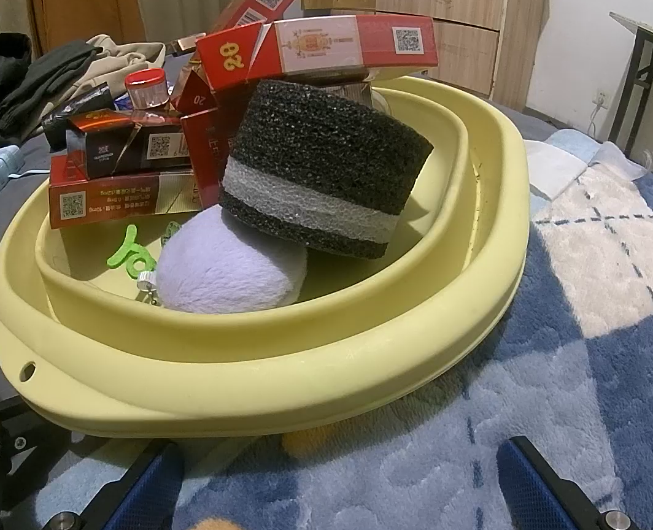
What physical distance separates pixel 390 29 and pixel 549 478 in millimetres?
156

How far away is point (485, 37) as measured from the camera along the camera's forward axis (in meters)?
1.348

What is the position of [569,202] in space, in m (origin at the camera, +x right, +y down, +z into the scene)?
(0.133, -0.041, 0.176)

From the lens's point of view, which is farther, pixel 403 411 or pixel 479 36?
pixel 479 36

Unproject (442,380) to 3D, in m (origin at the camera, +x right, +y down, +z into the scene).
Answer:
(0.037, 0.036, 0.111)

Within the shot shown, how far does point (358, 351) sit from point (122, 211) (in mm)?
141

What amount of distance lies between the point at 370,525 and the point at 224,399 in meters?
0.053

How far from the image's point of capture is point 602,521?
50 millimetres

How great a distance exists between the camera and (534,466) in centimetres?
7.4

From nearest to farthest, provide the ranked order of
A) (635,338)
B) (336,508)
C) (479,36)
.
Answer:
(336,508), (635,338), (479,36)

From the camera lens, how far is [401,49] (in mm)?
129

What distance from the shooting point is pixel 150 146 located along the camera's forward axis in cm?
15.8

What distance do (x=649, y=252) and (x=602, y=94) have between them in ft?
6.264

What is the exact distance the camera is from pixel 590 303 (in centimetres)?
12.6

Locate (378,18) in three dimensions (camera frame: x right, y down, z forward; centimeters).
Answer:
(1.8, -9.7, 12.2)

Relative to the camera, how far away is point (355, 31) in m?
0.123

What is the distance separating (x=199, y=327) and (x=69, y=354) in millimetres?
39

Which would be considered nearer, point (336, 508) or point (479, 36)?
point (336, 508)

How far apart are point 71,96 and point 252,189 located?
42.8cm

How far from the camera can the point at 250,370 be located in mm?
77

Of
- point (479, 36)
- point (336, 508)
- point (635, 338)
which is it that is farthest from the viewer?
point (479, 36)

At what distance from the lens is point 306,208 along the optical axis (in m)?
0.116

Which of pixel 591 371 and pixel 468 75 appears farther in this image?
pixel 468 75
